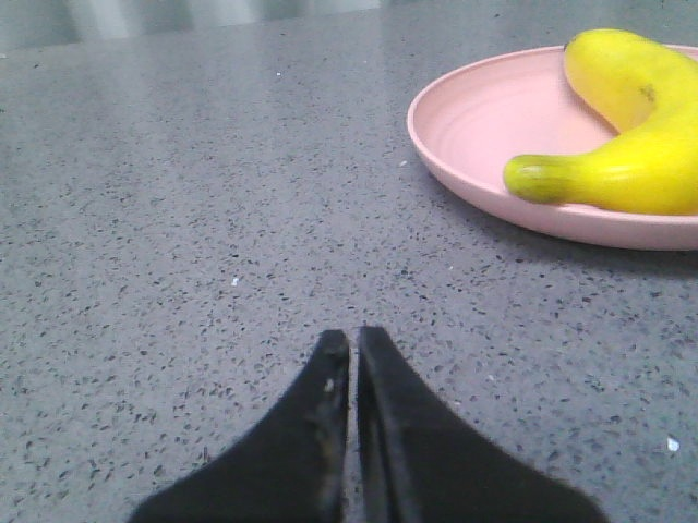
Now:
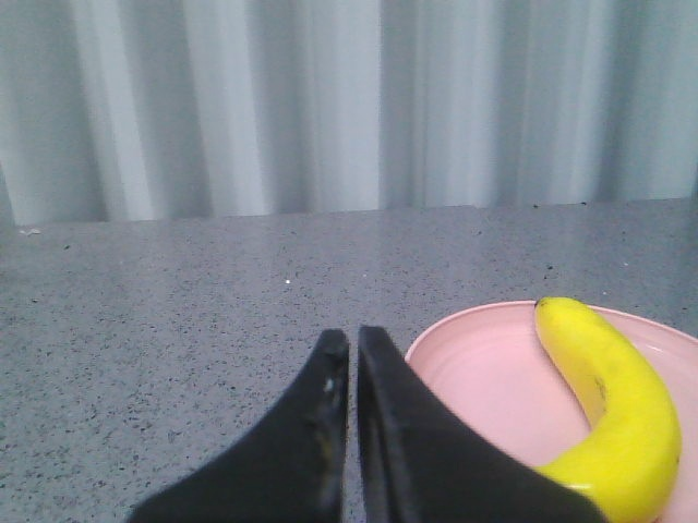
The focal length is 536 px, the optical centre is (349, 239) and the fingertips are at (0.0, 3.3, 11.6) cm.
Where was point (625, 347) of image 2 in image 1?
[680, 54]
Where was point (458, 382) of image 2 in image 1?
[469, 138]
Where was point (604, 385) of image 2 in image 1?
[653, 89]
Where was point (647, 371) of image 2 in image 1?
out of view
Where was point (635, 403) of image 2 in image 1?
[693, 93]
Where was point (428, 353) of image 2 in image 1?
[433, 110]
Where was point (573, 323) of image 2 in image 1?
[614, 44]
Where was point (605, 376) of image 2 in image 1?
[655, 81]
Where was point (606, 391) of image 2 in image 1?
[656, 93]
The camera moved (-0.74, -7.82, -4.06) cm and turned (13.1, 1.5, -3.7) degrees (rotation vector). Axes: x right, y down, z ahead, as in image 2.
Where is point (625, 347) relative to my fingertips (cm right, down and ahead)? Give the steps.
Same point in image 1: (680, 54)
Lens distortion: small
With the camera's turn undone = (680, 54) rotated by (-13.1, -1.5, 3.7) degrees = (653, 204)
Disparity in y = 204 - 347 = -143 px
Pixels from centre = 204 - 239 = -35 px
Depth = (focal length * move down - pixels from centre * move ahead) / disparity = (536 * (-7.82) - (-35) * (-4.06)) / (-143) = (-4191.52 - 142.1) / (-143) = -4333.62 / (-143) = 30.3 cm
Right of the camera ~ 15.4 cm
Down from the camera ~ 6.0 cm
From the fingertips = (right, down, depth) - fingertips = (15.4, 6.0, 30.3) - (0.0, 3.3, 11.6) = (15.4, 2.7, 18.7) cm
Between the fingers? no
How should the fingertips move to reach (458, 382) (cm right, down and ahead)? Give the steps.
Same point in image 1: (469, 138)
Lens distortion: small
With the camera's turn undone = (469, 138) rotated by (-13.1, -1.5, 3.7) degrees = (455, 269)
Disparity in y = 269 - 382 = -113 px
Pixels from centre = 269 - 239 = 30 px
Depth = (focal length * move down - pixels from centre * move ahead) / disparity = (536 * (-7.82) - 30 * (-4.06)) / (-113) = (-4191.52 - (-121.8)) / (-113) = -4069.72 / (-113) = 36.0 cm
Right of the camera = (x - centre x) * depth / focal length = (458 - 349) * 36.0 / 536 = 7.3 cm
Down from the camera = (y - centre y) * depth / focal length = (382 - 239) * 36.0 / 536 = 9.6 cm
From the fingertips = (right, down, depth) - fingertips = (7.3, 9.6, 36.0) - (0.0, 3.3, 11.6) = (7.3, 6.3, 24.4) cm
Between the fingers? no
